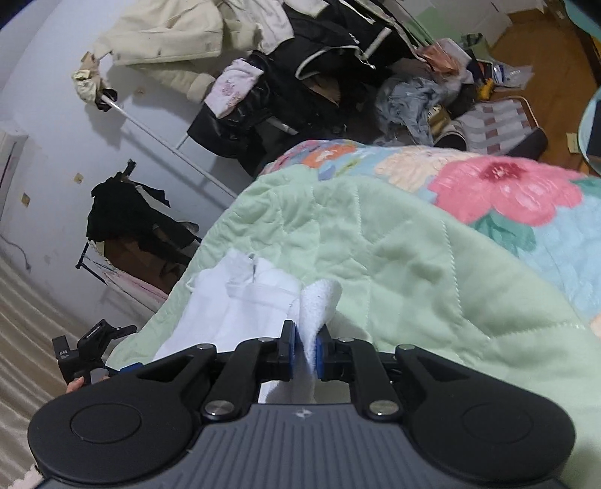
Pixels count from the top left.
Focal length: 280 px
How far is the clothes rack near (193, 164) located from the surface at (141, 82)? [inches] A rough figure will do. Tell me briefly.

Somewhere around 24 inches.

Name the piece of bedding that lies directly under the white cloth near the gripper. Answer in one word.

Quilt

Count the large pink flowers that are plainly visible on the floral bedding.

There is one large pink flower.

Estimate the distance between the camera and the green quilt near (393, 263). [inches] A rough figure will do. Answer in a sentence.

It's roughly 7 inches from the lens.

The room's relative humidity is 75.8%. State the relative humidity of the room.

The room's relative humidity is 75.8%.

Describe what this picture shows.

A black gripper is over a white cloth on a bed with a pale green quilt, in a tilted view of a cluttered room with clothes hanging by the wall.

